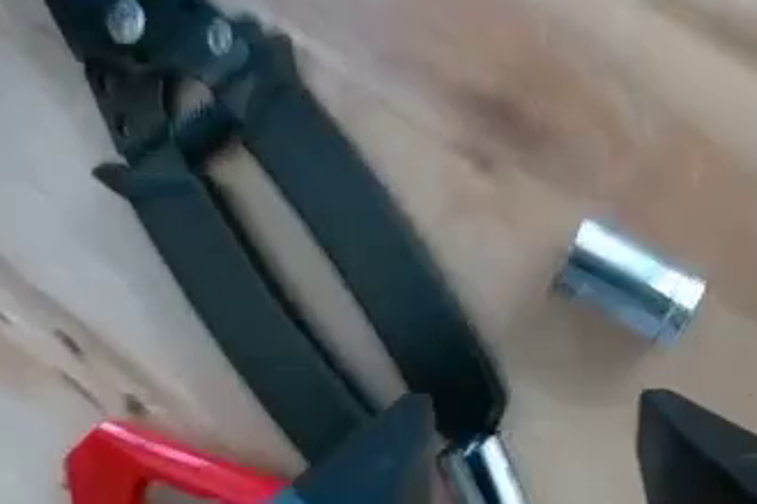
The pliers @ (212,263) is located 9 cm from the end effector's fingertips.
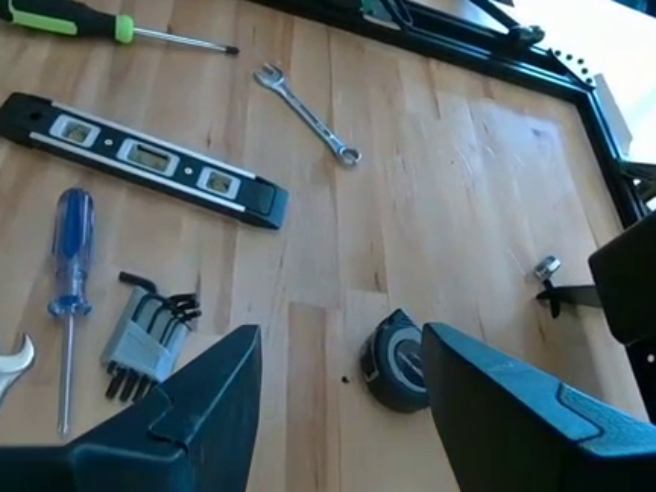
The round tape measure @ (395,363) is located 25 cm from the end effector's fingertips.
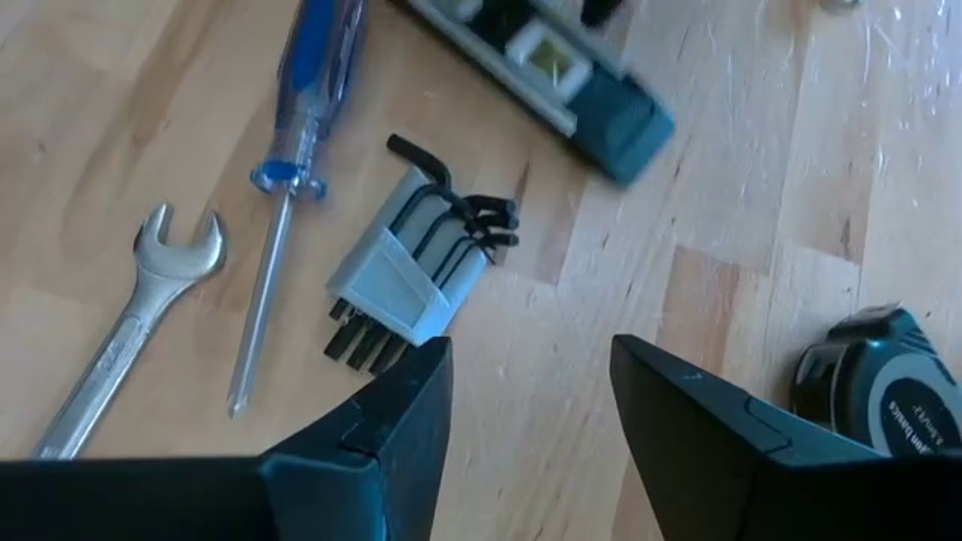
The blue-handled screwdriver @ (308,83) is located 13 cm from the end effector's fingertips.
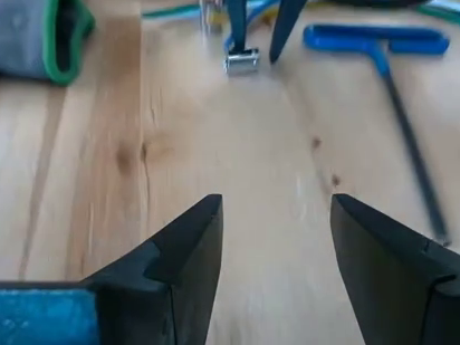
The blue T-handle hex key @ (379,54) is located 18 cm from the end effector's fingertips.
